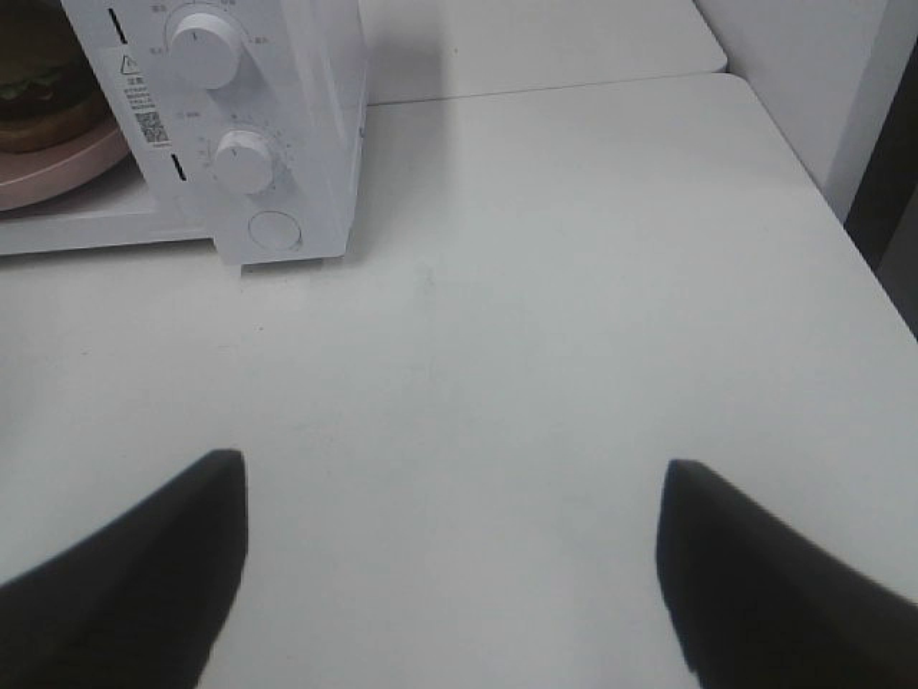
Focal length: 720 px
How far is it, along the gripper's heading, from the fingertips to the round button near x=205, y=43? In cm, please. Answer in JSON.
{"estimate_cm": 31.7}
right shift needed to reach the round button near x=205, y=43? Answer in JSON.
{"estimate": false}
